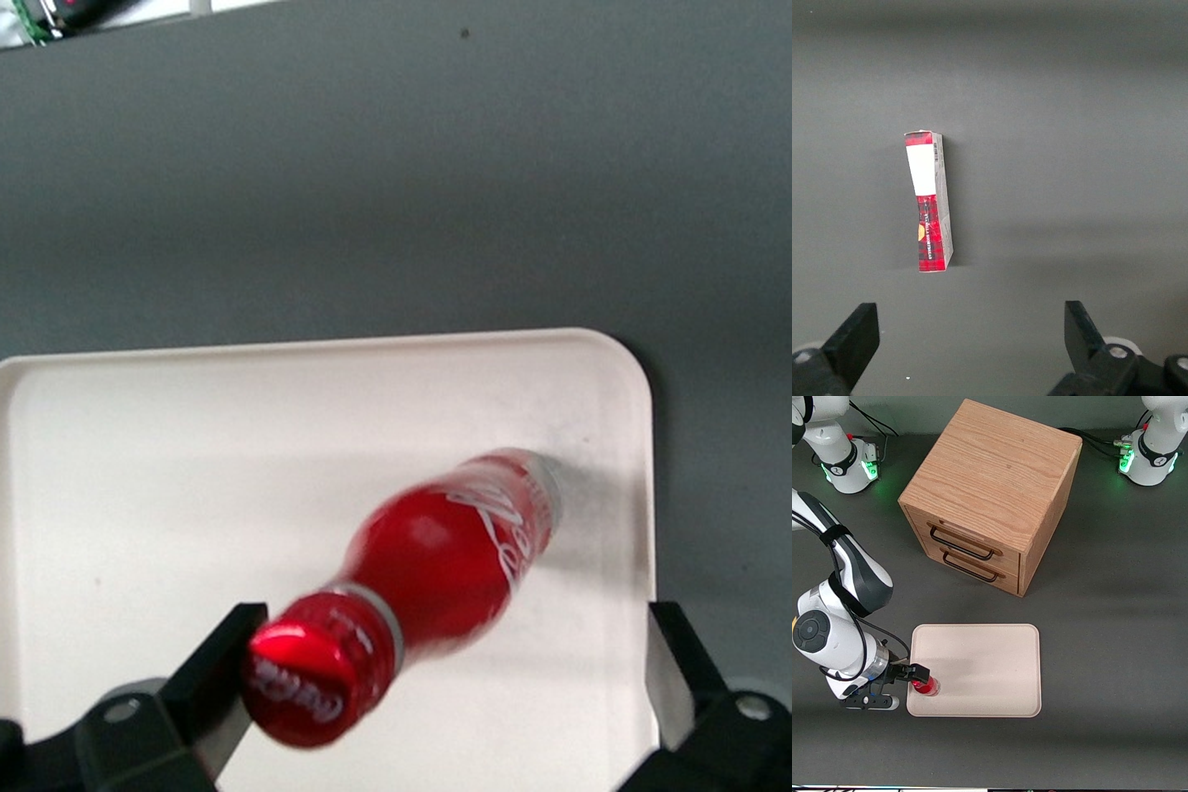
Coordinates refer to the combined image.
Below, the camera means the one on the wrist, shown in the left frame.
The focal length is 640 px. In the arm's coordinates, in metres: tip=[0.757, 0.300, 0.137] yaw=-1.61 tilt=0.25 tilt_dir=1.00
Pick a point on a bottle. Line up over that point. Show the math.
Bottle: at (435, 576)
Where the gripper would land: (450, 615)
Gap right in the image ≈ -0.003 m
Gap up in the image ≈ 0.010 m
Image right, in the arm's axes = (cos(yaw), sin(yaw)) = (cos(-1.61), sin(-1.61)) = (-0.039, -0.999)
Image up, in the arm's axes = (-sin(yaw), cos(yaw)) = (0.999, -0.039)
Move = gap right × image right + gap up × image up = -0.003 × (-0.039, -0.999) + 0.010 × (0.999, -0.039) = (0.010, 0.003) m
Target = tip + move = (0.757, 0.300) + (0.010, 0.003) = (0.767, 0.303) m
Distance to move = √(0.010² + 0.003²) = 0.010 m
Lined up to begin with (within 0.02 m)? 0.010 < 0.02, so yes
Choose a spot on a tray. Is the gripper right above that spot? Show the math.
Tray: at (152, 480)
Where the gripper would land: (450, 615)
Gap right in the image ≈ -0.215 m
Gap up in the image ≈ 0.011 m
Image right, in the arm's axes = (cos(yaw), sin(yaw)) = (cos(-1.61), sin(-1.61)) = (-0.039, -0.999)
Image up, in the arm's axes = (-sin(yaw), cos(yaw)) = (0.999, -0.039)
Move = gap right × image right + gap up × image up = -0.215 × (-0.039, -0.999) + 0.011 × (0.999, -0.039) = (0.019, 0.214) m
Target = tip + move = (0.757, 0.300) + (0.019, 0.214) = (0.776, 0.514) m
Distance to move = √(0.019² + 0.214²) = 0.215 m
Lined up (within 0.02 m)? 0.215 ≥ 0.02, so no
